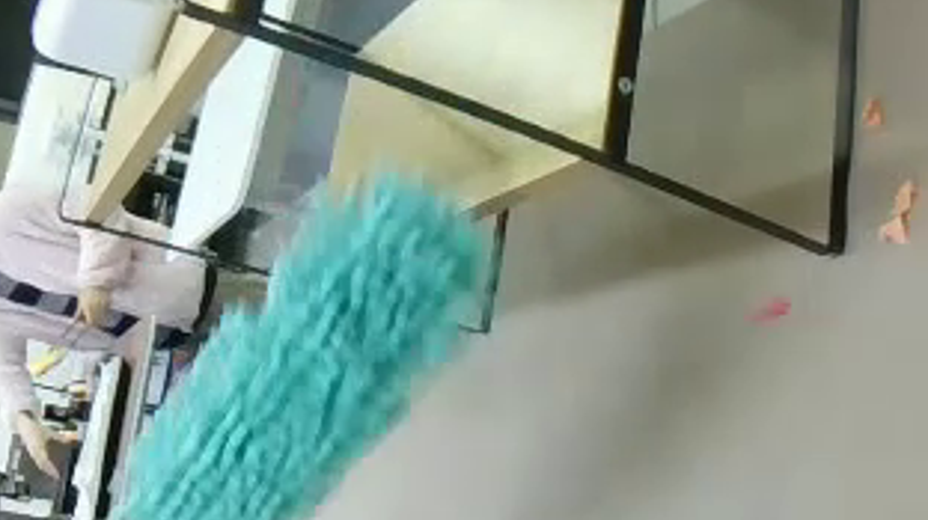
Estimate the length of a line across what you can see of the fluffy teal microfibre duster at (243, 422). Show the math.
Real size ≈ 10.2 cm
Edges: (186, 377), (328, 490)
Size in pixels = √((328 − 186)² + (490 − 377)²) = 181 px
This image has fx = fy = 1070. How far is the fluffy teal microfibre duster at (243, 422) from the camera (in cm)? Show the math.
Depth = focal length × real size ÷ size in pixels = 1070 × 10.2 ÷ 181 = 60.3 cm
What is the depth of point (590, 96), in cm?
49.5
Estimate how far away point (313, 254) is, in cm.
54.1
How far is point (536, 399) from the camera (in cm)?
80.2
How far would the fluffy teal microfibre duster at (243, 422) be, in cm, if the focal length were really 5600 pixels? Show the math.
Depth = focal length × real size ÷ size in pixels = 5600 × 10.2 ÷ 181 = 315.6 cm
